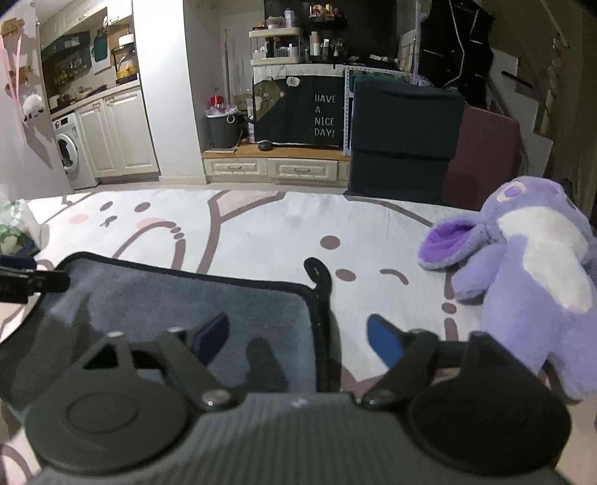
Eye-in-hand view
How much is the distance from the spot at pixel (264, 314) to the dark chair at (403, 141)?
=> 83.9 centimeters
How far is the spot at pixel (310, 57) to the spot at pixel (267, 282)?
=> 176.8 centimeters
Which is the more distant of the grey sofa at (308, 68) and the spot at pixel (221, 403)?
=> grey sofa not visible
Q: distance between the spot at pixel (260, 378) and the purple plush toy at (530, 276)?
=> 19.9 centimeters
